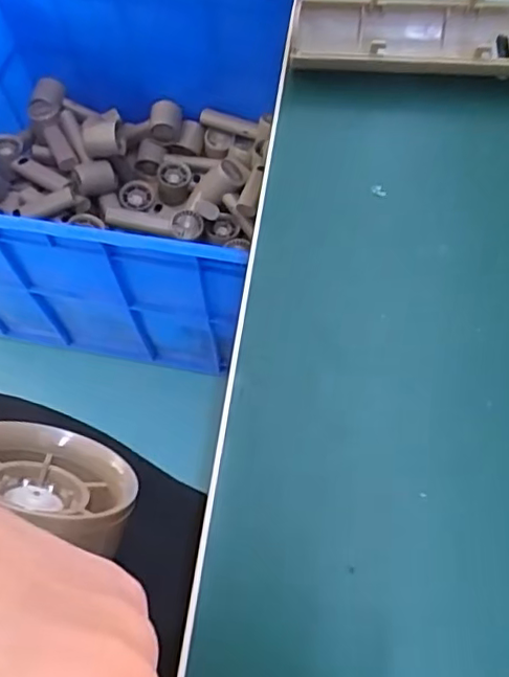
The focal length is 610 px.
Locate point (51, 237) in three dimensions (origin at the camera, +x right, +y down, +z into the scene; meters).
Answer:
(-0.221, -0.111, 0.657)

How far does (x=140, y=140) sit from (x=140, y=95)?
2.97 inches

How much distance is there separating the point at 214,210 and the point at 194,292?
23.1cm

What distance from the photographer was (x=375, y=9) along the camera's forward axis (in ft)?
0.73

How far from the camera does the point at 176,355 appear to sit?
91.4cm

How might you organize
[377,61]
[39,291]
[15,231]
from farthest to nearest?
[39,291] → [15,231] → [377,61]

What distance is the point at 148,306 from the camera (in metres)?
0.77

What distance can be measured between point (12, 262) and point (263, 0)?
505 mm

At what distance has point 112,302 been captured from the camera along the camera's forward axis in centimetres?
78.6

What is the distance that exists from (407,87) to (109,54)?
2.758ft

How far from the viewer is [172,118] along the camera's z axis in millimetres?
996

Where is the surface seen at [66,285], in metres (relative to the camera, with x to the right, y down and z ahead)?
(-0.236, -0.068, 0.762)

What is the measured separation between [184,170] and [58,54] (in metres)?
0.27

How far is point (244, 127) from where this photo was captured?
0.99 meters

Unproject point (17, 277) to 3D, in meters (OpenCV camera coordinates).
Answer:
(-0.297, -0.077, 0.759)

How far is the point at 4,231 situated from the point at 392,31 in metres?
0.55

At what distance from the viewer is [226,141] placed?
1.01 meters

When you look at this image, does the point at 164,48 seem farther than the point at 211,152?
No

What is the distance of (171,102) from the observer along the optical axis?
0.99m

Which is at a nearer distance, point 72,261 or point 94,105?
point 72,261

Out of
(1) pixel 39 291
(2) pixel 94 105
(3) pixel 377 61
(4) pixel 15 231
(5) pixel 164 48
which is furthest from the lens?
(2) pixel 94 105

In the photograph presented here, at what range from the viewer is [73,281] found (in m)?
0.75

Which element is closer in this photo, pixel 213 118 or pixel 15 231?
pixel 15 231
